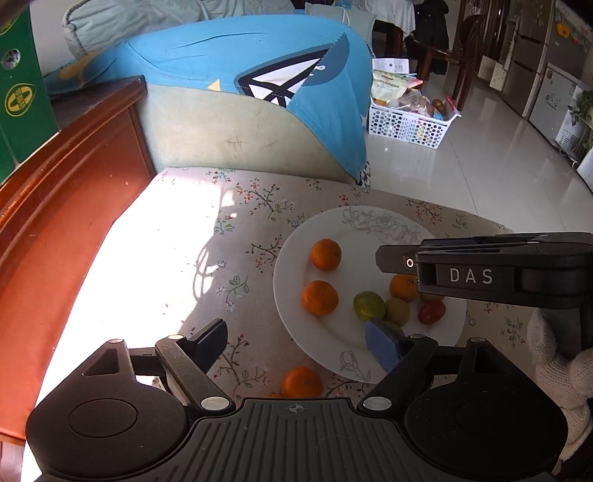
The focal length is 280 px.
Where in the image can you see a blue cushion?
(237,74)

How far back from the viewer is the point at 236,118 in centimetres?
31.6

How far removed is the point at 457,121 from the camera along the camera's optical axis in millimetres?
1389

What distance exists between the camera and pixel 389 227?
31.2 cm

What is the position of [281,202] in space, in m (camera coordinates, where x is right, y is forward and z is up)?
(-0.019, 0.341, 0.067)

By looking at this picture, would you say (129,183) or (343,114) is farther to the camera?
(129,183)

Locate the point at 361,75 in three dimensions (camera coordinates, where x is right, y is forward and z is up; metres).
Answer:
(0.073, 0.259, 0.204)

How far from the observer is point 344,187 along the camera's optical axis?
1.171 feet

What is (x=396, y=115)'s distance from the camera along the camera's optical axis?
3.324ft

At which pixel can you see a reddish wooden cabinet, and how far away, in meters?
[67,208], 0.228 meters

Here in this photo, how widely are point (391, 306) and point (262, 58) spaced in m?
0.29

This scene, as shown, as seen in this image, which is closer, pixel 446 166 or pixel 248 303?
pixel 248 303

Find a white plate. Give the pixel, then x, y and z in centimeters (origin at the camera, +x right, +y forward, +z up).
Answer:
(356, 230), at (6.7, 31.2, 3.0)

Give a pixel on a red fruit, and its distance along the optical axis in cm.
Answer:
(432, 312), 23.9 cm

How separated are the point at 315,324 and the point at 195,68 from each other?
0.32 meters

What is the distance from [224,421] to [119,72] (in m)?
0.44

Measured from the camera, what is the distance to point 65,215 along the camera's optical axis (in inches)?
8.95

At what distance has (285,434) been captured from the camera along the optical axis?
5.1 centimetres

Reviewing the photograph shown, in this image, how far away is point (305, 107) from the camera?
289 mm

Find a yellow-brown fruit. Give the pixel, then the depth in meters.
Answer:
[397,310], 0.234 meters

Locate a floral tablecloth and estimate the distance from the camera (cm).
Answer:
[178, 237], 30.9 cm

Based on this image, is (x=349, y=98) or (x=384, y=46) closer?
(x=349, y=98)

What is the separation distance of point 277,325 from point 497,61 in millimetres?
3888
